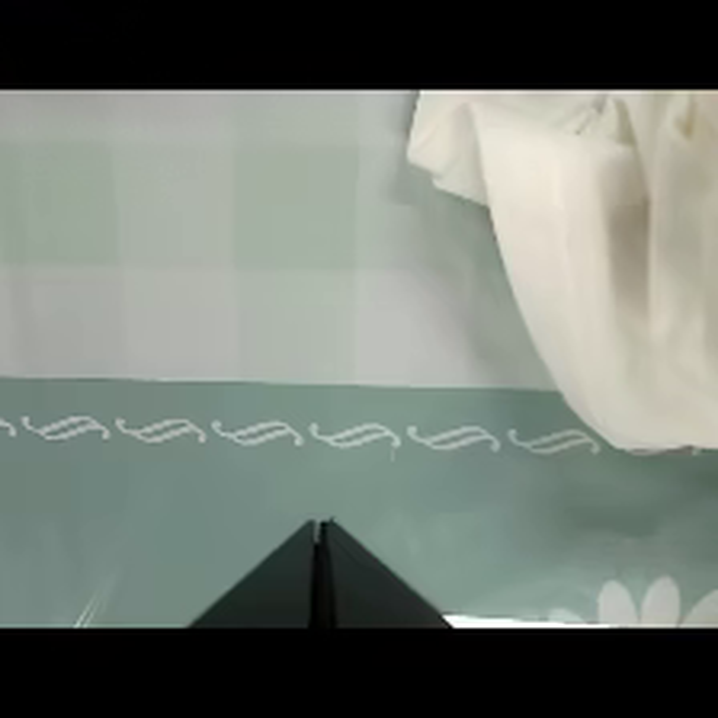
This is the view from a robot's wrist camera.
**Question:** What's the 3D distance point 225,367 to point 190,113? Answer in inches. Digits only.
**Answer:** 3.6

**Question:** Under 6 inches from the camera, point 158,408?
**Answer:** no

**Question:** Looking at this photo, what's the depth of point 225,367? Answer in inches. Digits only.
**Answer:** 11.0

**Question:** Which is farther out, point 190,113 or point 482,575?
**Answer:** point 482,575

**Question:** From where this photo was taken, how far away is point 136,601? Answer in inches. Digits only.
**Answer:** 12.3

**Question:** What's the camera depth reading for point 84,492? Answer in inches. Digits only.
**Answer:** 11.7

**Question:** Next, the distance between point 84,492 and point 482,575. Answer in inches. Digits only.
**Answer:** 6.5

